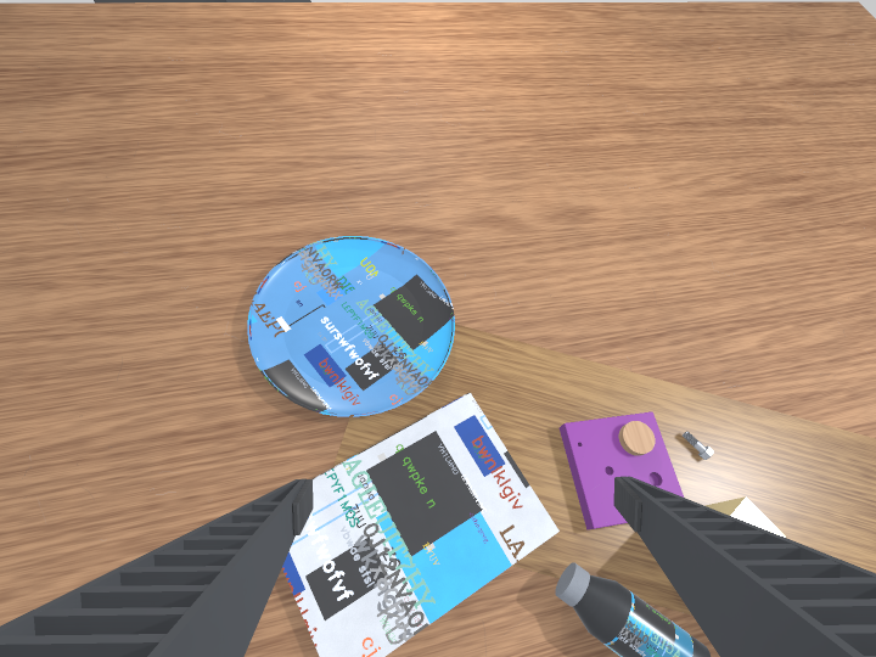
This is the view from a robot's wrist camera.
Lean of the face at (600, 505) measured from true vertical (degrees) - 90°
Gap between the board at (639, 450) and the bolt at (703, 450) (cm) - 3 cm
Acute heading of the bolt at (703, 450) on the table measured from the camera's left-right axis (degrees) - 46°
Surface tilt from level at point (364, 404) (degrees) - 23°
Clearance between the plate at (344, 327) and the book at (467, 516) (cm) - 2 cm
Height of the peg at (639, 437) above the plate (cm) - 1 cm
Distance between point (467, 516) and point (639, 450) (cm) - 17 cm
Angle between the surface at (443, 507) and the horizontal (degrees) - 0°
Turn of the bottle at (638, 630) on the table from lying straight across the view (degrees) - 35°
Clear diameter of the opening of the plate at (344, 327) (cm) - 20 cm
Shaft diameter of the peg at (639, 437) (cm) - 3 cm
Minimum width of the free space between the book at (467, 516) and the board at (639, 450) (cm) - 3 cm
